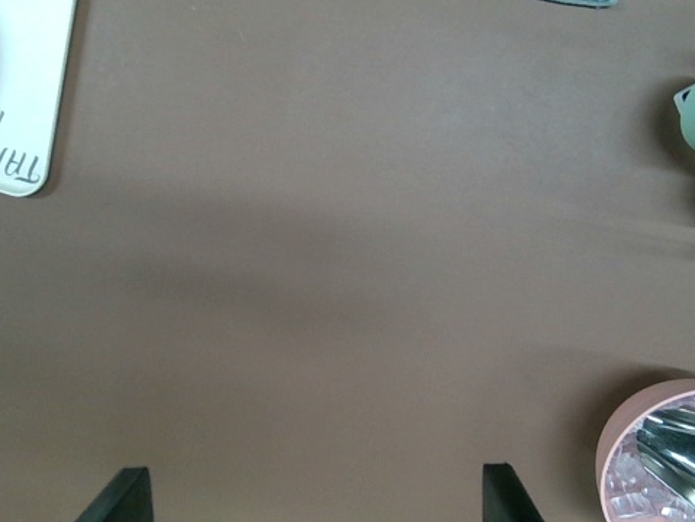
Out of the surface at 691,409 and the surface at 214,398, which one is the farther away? The surface at 214,398 is the more distant one.
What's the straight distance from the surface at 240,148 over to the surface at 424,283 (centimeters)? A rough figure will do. Looks like 24 centimetres.
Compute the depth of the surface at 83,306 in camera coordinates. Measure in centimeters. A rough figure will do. The surface at 83,306 sits about 64 centimetres away.
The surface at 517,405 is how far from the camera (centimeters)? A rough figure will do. The surface at 517,405 sits about 61 centimetres away.
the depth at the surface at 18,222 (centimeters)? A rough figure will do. Somewhere near 62 centimetres.
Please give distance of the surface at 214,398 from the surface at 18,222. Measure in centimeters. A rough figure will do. 29 centimetres
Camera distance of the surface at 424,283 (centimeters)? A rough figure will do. The depth is 59 centimetres.
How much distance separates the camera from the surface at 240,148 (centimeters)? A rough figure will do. Somewhere near 59 centimetres.
